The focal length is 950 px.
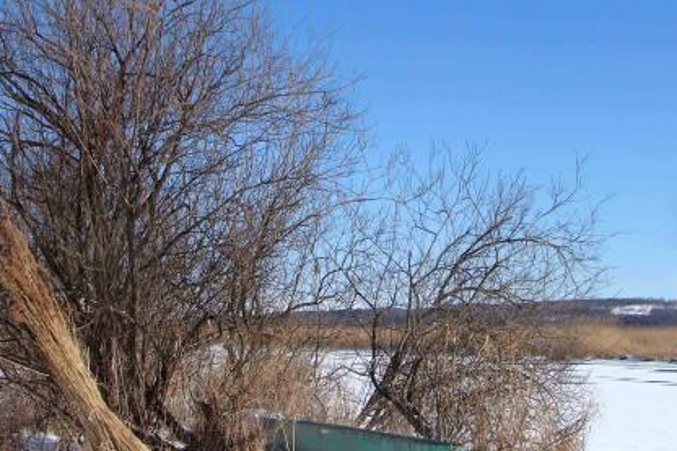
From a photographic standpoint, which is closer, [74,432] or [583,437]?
[74,432]

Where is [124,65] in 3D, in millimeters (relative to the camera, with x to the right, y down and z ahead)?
(-2204, -1643, 9708)

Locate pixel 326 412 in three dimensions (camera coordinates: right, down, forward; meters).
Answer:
(-0.15, 2.22, 11.35)

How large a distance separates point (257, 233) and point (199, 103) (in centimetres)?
154

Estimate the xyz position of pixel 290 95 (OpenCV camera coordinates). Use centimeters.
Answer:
(-54, -145, 1060)

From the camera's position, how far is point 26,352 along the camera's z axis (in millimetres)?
9478

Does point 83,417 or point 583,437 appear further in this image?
point 583,437

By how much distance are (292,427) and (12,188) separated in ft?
12.9

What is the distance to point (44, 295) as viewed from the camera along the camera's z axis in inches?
326

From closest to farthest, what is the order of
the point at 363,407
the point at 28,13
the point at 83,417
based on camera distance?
the point at 83,417, the point at 28,13, the point at 363,407

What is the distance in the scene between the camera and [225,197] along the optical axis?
10.3m

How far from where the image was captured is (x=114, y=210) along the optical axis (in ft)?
32.2

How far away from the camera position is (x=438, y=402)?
1157 cm

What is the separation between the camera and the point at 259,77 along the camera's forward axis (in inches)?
413

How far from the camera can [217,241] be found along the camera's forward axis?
10.2 meters

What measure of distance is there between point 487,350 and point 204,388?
11.4 feet

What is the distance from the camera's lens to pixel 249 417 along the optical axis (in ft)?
32.9

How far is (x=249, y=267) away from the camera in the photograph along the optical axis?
1022cm

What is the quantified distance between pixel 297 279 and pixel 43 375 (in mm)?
3179

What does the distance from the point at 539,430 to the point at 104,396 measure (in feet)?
16.4

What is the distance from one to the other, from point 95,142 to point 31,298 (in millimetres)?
2110

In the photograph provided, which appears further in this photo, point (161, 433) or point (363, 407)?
point (363, 407)

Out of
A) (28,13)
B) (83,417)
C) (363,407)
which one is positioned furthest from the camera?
(363,407)
